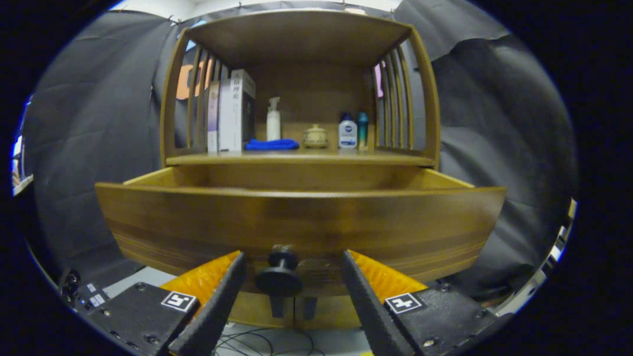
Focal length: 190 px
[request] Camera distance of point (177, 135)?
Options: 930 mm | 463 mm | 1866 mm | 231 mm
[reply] 930 mm
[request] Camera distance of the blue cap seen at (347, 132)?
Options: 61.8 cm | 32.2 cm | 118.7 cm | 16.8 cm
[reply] 61.8 cm
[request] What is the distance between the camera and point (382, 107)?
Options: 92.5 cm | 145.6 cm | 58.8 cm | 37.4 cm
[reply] 58.8 cm
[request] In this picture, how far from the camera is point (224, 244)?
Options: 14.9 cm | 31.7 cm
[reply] 14.9 cm
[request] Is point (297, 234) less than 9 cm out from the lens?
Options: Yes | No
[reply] No
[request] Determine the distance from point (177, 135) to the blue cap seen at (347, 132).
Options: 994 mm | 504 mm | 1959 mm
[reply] 994 mm
